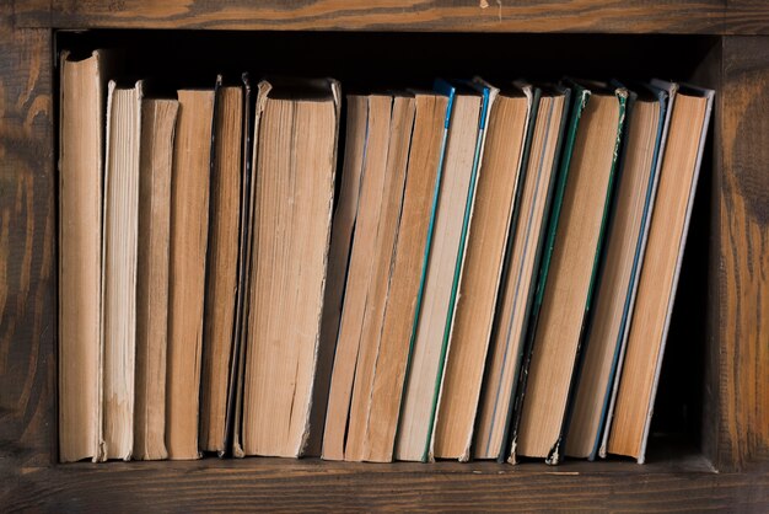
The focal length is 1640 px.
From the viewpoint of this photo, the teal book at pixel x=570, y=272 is eight hundred ninety-nine millimetres away.
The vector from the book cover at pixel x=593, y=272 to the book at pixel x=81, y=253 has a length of two hundred seventy-nine millimetres.
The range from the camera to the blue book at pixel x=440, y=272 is eight hundred ninety-four millimetres.
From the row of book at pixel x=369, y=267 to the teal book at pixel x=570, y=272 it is one hundred eleven millimetres.
